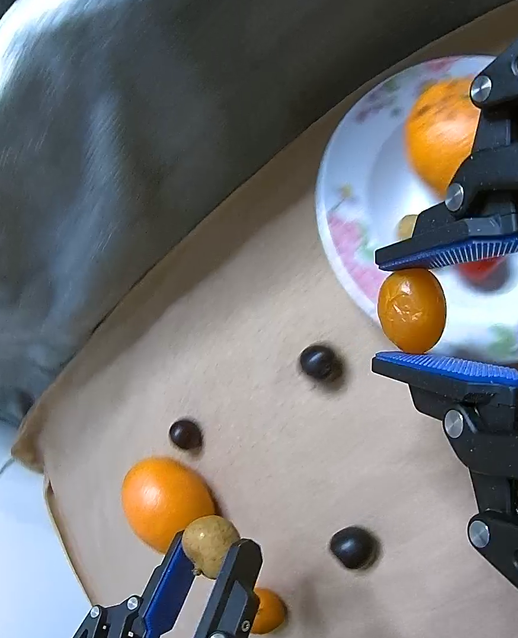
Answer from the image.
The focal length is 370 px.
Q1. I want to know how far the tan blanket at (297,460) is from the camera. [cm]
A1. 21.2

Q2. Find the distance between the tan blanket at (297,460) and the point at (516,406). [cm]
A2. 16.6

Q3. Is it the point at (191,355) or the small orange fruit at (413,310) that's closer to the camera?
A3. small orange fruit at (413,310)

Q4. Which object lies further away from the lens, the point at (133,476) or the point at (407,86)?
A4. point at (133,476)

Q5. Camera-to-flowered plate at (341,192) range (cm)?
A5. 19.1

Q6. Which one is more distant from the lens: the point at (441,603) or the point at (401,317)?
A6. point at (441,603)

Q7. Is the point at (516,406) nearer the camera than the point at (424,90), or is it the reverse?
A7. point at (516,406)

